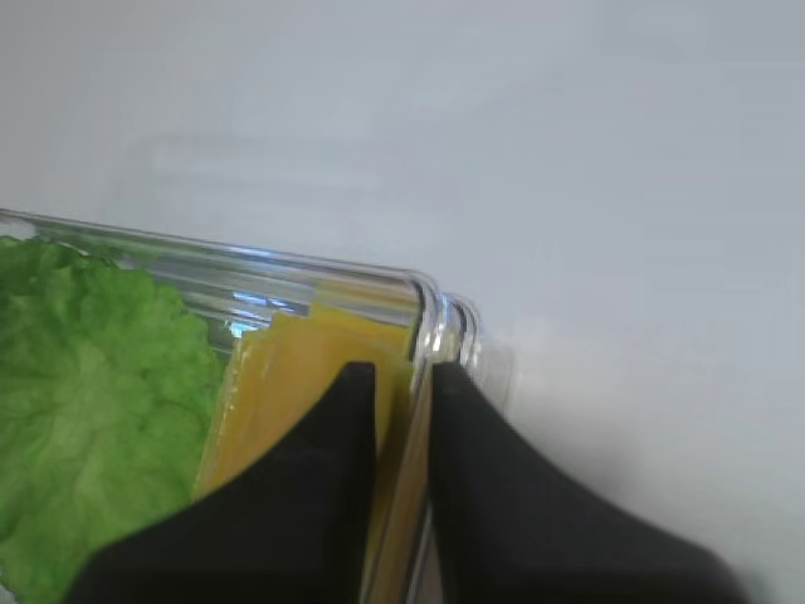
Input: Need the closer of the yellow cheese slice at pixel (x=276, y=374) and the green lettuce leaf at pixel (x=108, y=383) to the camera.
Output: The yellow cheese slice.
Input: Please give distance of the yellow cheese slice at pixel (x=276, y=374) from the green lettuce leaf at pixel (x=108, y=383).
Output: 3.1 in.
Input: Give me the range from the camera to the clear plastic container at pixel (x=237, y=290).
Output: 8.4 in.
